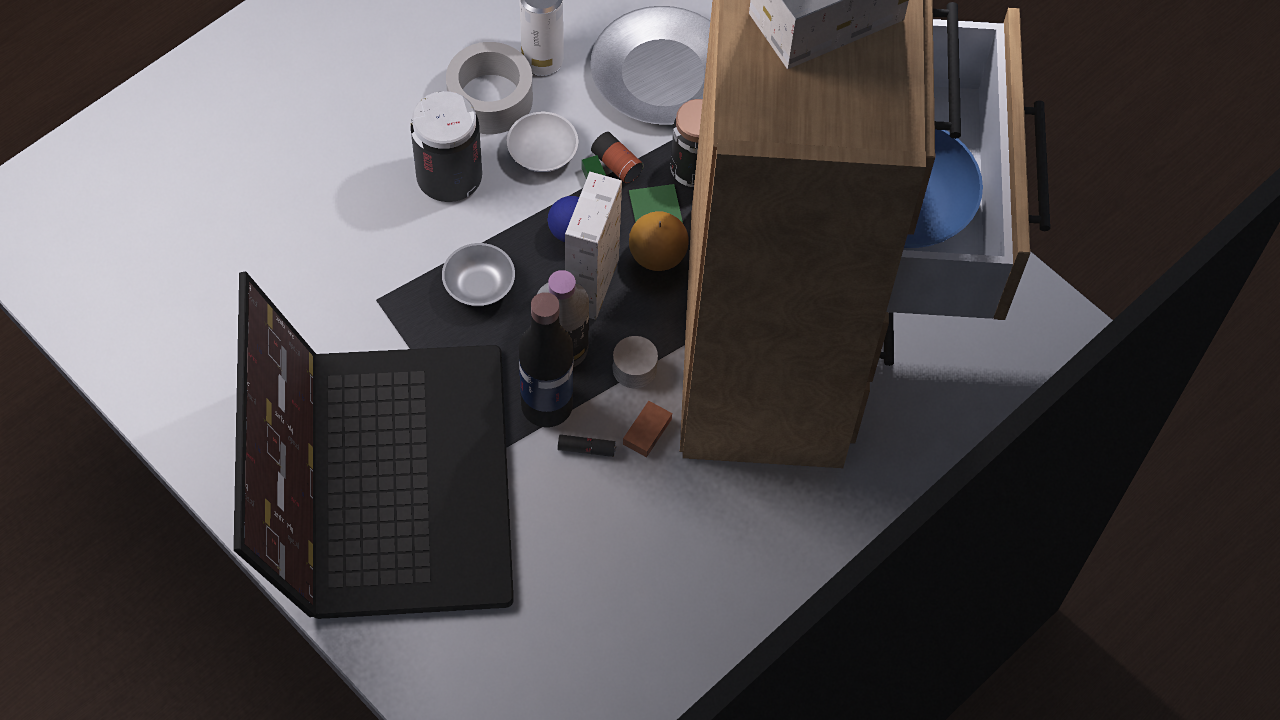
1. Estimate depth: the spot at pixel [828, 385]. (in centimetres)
217 centimeters
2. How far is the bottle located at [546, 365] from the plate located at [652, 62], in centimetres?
55 centimeters
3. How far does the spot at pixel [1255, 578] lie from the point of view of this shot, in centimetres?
311 centimeters
